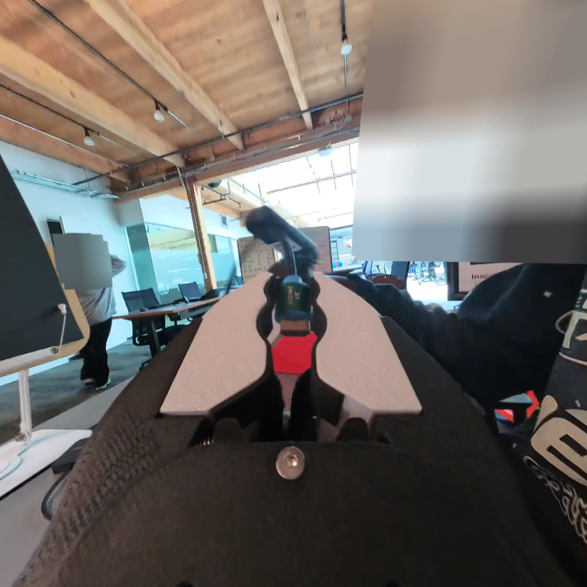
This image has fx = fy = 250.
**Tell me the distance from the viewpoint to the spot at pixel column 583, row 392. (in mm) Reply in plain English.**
The camera is separated from the spot at pixel column 583, row 392 by 219 millimeters.

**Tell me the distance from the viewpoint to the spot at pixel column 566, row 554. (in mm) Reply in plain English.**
The camera is separated from the spot at pixel column 566, row 554 by 202 millimeters.

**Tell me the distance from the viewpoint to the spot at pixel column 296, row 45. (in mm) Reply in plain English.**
The camera is separated from the spot at pixel column 296, row 45 by 2787 millimeters.

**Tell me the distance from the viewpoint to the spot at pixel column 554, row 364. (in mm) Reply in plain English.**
The camera is separated from the spot at pixel column 554, row 364 by 255 millimeters.

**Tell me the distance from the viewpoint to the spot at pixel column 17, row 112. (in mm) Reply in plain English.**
The camera is separated from the spot at pixel column 17, row 112 by 3153 millimeters.

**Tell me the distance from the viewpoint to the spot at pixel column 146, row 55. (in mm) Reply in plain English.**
The camera is separated from the spot at pixel column 146, row 55 by 2357 millimeters.

